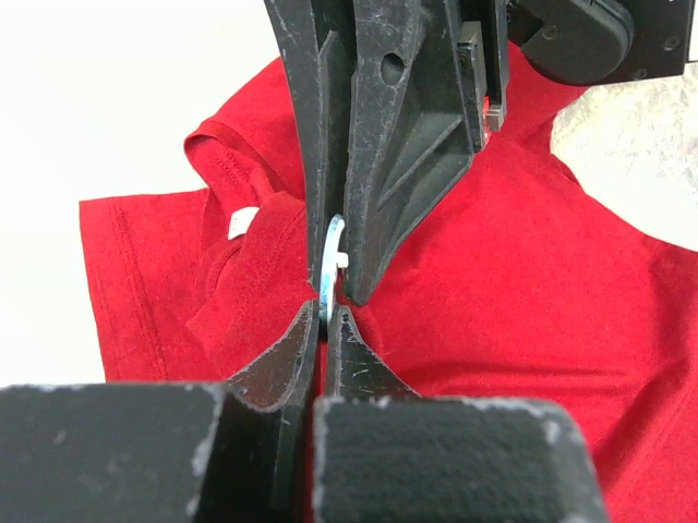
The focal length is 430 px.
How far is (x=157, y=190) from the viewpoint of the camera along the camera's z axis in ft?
0.976

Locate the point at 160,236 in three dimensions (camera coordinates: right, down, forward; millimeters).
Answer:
(-125, -18, 286)

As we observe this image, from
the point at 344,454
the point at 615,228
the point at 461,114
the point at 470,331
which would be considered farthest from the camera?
the point at 615,228

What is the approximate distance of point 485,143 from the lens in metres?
0.171

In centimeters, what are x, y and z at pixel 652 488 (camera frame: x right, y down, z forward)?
(22.2, 16.3, 30.7)

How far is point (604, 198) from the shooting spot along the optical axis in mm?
380

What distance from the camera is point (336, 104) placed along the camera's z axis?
13.9 centimetres

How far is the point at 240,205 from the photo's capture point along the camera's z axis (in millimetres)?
303

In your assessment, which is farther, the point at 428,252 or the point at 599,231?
the point at 599,231

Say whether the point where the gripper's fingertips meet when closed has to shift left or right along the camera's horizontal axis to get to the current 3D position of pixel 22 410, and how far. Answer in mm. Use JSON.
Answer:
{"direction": "left", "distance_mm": 19}

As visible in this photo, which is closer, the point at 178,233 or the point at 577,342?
the point at 178,233

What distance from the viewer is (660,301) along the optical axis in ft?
1.141

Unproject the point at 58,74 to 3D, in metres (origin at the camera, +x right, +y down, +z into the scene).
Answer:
(-0.210, -0.138, 0.306)

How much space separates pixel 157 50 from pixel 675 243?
472mm

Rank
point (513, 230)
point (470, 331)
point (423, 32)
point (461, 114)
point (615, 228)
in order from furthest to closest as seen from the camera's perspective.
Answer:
point (615, 228)
point (513, 230)
point (470, 331)
point (461, 114)
point (423, 32)

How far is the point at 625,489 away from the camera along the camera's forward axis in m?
0.299

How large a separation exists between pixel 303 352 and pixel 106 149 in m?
0.275

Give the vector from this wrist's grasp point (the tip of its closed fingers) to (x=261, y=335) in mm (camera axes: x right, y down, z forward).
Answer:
(-35, 16, 54)

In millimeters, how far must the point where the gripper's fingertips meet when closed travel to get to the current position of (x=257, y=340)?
68

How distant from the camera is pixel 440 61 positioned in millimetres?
139

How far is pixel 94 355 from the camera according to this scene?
0.260 m

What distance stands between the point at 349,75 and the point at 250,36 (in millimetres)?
259

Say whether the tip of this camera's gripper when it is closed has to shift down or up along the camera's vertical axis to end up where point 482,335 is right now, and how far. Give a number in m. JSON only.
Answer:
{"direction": "down", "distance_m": 0.034}

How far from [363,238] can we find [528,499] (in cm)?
11.9

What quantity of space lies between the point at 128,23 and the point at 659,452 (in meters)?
0.520

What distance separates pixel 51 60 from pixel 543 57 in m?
0.331

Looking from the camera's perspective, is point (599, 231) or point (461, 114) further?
point (599, 231)
